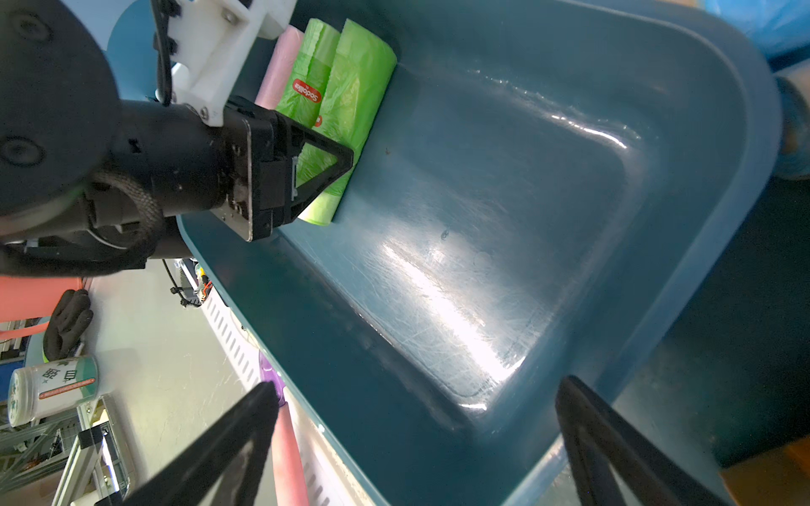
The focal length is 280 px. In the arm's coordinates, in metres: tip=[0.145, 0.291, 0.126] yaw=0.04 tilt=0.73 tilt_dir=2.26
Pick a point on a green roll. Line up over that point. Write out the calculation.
Green roll: pixel (361, 74)
Where the gripper would land: (492, 335)
Error right in the picture ≈ -0.084 m
Error up in the picture ≈ 0.179 m
Picture right, in the arm's axes = (cos(yaw), sin(yaw)) = (cos(0.04), sin(0.04)) = (0.999, 0.040)
Picture up, in the arm's axes = (-sin(yaw), cos(yaw)) = (-0.040, 0.999)
Move = error right × picture right + error up × picture up = -0.084 × (0.999, 0.040) + 0.179 × (-0.040, 0.999) = (-0.091, 0.175) m
New position = tip + move = (0.145, 0.291) + (-0.091, 0.175) = (0.054, 0.466) m
Length of the move = √((-0.091)² + 0.175²) = 0.197 m
Lined up to begin with (within 0.02 m)? 0.197 ≥ 0.02, so no
